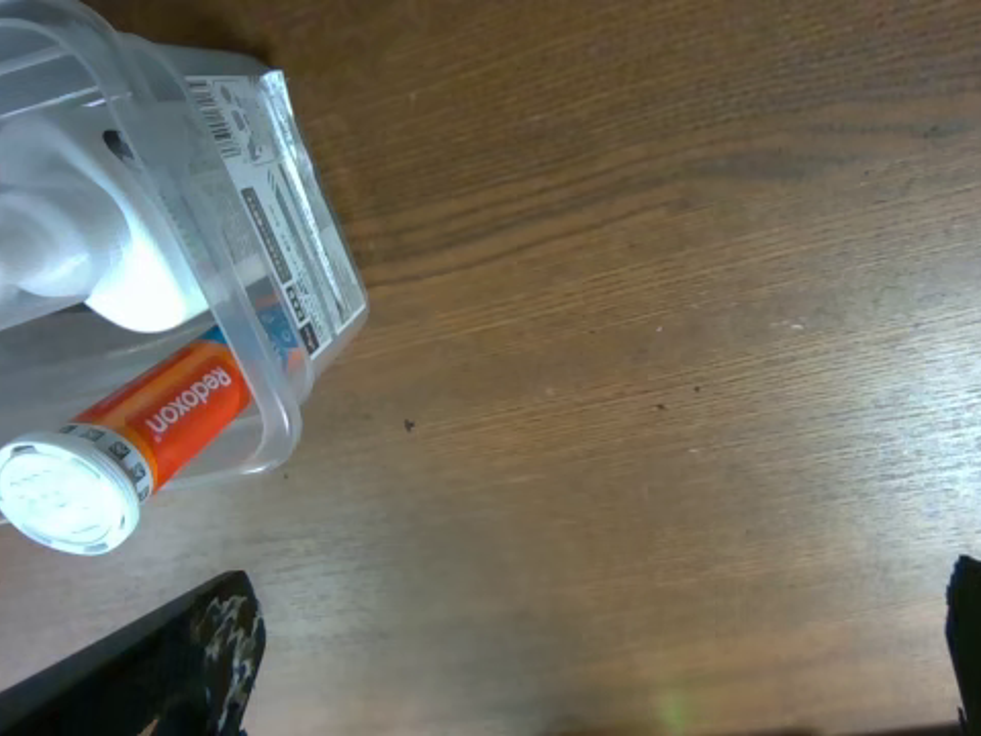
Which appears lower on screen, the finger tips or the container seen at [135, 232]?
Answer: the finger tips
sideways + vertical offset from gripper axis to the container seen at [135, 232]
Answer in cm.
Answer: left by 11.6 cm, up by 3.2 cm
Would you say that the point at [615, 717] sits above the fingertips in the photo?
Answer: no
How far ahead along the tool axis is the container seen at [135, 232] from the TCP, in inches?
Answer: roughly 3.9 in
